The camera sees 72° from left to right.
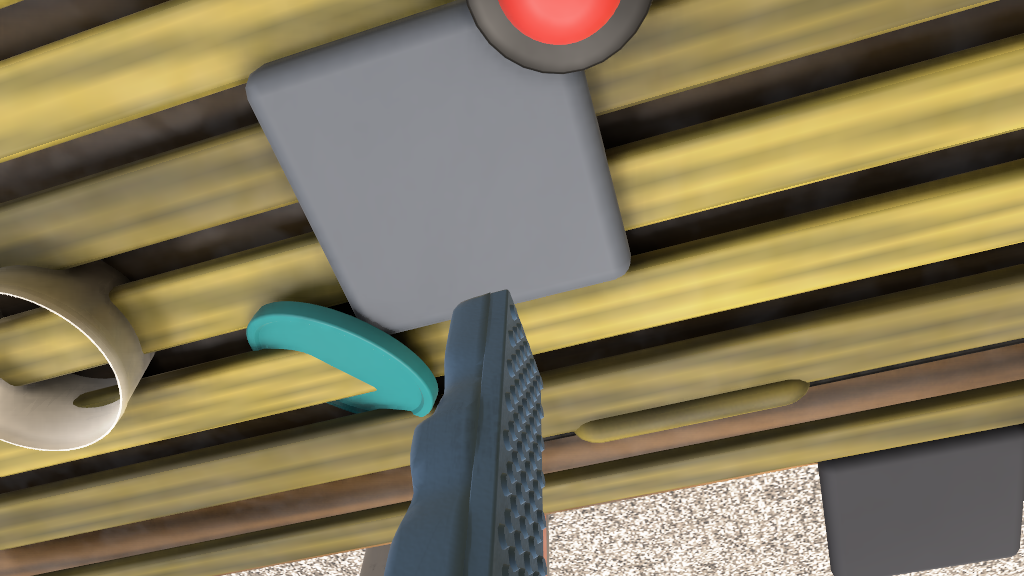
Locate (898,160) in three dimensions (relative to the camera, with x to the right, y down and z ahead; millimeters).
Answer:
(174, -57, 318)

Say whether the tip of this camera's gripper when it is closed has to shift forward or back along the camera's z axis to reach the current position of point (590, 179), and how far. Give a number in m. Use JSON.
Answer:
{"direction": "forward", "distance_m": 0.171}

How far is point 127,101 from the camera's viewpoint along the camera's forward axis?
12.32 inches

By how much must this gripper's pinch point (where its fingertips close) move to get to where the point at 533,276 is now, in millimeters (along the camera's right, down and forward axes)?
(7, -14, 196)

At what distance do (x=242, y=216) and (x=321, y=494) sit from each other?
0.226 meters

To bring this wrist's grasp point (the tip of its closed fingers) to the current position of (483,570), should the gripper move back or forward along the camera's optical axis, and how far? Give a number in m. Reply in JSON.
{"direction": "back", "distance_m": 0.058}

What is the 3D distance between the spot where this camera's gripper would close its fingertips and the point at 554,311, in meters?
0.227

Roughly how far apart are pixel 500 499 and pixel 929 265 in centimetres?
35.8

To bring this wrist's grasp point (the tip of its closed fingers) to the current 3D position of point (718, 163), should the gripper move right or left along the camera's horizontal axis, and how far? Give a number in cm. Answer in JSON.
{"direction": "right", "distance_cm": 9.0}

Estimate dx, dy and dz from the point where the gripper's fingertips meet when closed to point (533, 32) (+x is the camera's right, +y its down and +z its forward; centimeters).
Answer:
(0.4, -9.9, 11.3)

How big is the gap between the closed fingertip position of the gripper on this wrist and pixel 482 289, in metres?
0.202

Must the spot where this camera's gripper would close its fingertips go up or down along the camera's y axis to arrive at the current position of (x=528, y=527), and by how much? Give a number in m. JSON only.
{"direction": "down", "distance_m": 0.024}

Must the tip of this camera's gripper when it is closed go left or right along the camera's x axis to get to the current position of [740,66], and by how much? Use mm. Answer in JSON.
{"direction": "right", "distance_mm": 93}

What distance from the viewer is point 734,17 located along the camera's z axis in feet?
0.941

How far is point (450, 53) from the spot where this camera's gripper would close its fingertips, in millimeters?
179

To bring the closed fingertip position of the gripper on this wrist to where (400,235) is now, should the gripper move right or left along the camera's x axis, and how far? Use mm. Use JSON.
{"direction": "left", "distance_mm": 54}

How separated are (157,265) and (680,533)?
1.489m

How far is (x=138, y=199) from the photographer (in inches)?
13.29

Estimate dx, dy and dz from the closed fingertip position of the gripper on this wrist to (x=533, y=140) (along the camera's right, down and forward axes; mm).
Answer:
(6, -71, 162)

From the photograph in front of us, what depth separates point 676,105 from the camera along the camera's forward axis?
33.0cm
